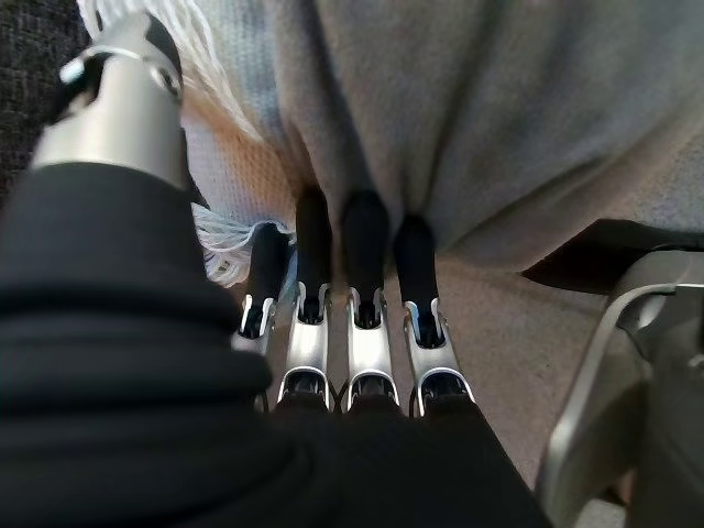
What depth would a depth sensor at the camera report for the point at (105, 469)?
~4 cm

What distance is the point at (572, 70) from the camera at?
~9 cm

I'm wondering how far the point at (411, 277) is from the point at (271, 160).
~6 cm

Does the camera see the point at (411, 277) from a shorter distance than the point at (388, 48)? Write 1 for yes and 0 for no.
0

